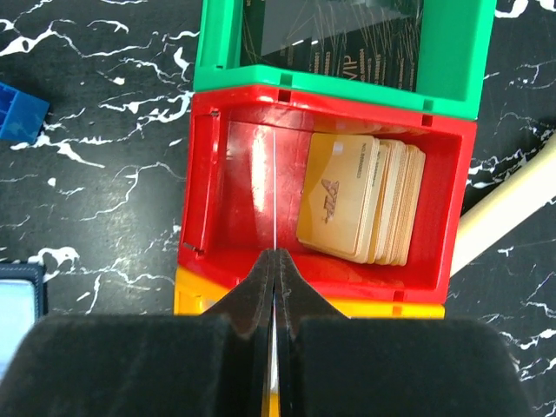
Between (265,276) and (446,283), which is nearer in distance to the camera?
(265,276)

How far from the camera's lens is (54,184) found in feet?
0.831

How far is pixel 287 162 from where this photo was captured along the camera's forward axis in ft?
0.896

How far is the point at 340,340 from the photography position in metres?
0.032

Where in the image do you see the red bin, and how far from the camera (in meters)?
(201,174), 0.229 meters

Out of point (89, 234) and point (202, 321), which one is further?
point (89, 234)

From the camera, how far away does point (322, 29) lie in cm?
25.2

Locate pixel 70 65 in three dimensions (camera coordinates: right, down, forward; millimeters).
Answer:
(-151, -107, 246)

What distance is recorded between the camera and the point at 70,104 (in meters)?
0.249

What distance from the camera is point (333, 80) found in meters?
0.197

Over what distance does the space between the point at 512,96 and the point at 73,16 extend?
36.2 centimetres

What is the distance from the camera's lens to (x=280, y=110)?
206 millimetres

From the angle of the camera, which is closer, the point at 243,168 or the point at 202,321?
the point at 202,321

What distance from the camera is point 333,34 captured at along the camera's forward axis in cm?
25.3

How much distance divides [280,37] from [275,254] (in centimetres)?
18.6

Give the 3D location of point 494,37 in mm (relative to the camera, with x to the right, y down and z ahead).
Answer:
(187, -151, 291)

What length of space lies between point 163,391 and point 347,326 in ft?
0.059

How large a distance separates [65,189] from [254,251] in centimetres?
15.1
